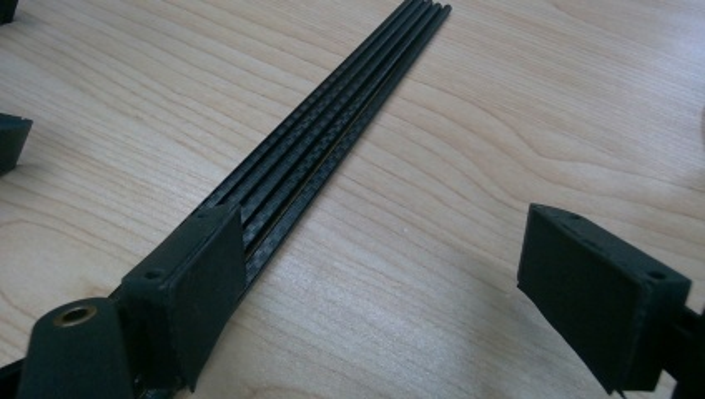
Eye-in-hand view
Q1. camera to the spot at pixel 463,192 distance pls
A1. approx. 0.127m

Q2. Say the depth of the spot at pixel 597,117.
A2. approx. 0.149m

Q3. Does the camera see the spot at pixel 311,190 from a shorter distance than the spot at pixel 621,321? Reply YES or NO.
A3. NO

Q4. How much farther than the spot at pixel 47,130 is the spot at pixel 167,27 from the camera?
A4. approx. 0.035m

